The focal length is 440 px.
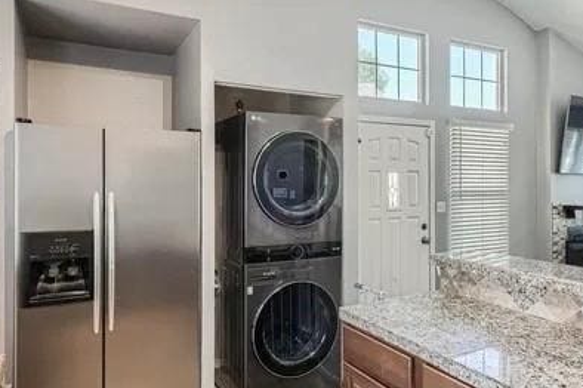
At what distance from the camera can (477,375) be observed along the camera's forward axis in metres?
1.22

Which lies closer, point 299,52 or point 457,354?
point 457,354

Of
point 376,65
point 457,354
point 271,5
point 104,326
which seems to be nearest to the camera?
point 457,354

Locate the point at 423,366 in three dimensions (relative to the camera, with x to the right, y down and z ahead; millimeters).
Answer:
(424, 552, 1408)

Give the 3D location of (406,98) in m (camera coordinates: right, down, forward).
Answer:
(1.17, -0.98, 4.46)

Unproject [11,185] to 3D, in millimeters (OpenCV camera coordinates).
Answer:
(-1403, -41, 2183)

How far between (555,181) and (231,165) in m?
4.29

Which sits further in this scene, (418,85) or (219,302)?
(418,85)

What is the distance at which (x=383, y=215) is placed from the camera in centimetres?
415

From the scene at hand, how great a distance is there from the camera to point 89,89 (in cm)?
314

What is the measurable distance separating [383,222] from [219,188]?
5.93ft

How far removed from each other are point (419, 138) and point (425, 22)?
125 centimetres

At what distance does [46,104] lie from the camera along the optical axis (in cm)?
303

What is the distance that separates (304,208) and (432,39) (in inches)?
112

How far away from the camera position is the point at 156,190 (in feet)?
7.92

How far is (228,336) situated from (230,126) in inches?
53.7

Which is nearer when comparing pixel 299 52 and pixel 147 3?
pixel 147 3

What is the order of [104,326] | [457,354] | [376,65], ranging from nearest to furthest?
[457,354] < [104,326] < [376,65]

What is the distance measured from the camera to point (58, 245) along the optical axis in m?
2.21

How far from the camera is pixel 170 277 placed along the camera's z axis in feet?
8.13

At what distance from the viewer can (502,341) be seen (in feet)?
4.77

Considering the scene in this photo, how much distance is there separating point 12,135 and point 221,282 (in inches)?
58.9

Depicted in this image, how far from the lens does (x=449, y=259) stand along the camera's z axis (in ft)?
6.84
